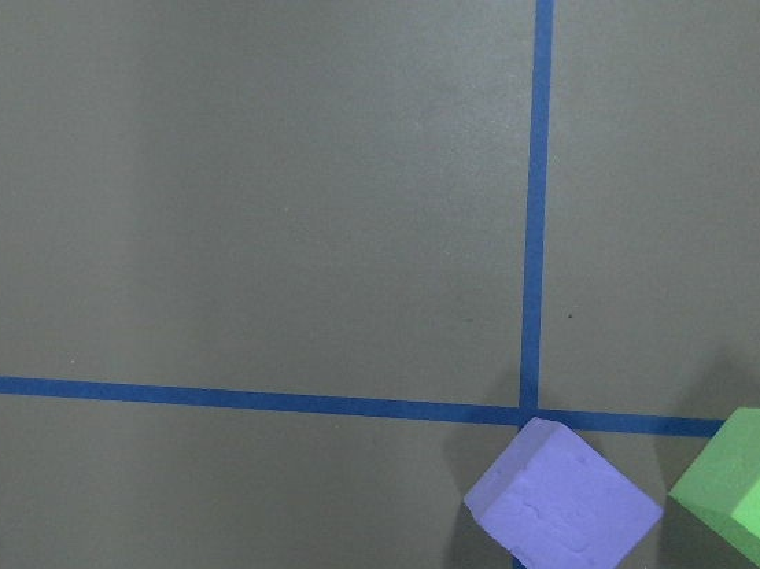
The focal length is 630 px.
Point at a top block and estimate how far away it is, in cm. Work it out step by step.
Pixel: (552, 501)
Endpoints: (500, 455), (620, 561)
Size in pixels = √((620 - 500)² + (561 - 455)²) = 160 px
Actual size ≈ 7.3 cm
Depth = focal length · actual size / size in pixels = 630 · 7.3 / 160 = 28.7 cm
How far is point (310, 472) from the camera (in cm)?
35.6
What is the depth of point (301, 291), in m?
0.366
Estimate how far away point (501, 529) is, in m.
0.288
